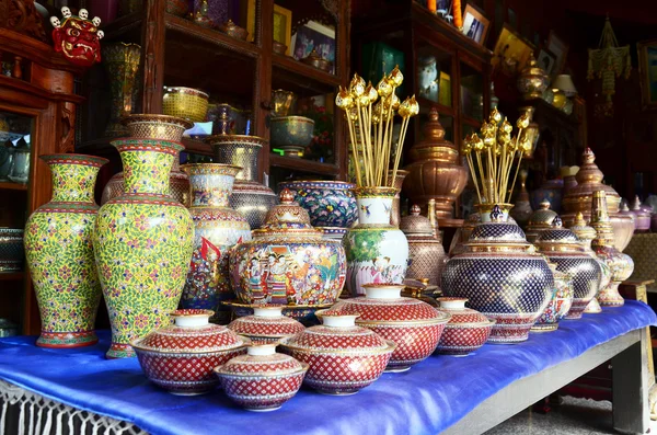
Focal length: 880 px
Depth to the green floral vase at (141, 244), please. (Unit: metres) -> 1.4
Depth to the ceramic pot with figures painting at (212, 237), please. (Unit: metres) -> 1.5
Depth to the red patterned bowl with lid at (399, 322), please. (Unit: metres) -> 1.3
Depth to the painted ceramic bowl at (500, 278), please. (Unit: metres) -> 1.6
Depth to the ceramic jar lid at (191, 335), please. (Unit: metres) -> 1.2
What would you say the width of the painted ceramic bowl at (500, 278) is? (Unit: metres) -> 0.2
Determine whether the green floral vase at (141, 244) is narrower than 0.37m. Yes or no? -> Yes.
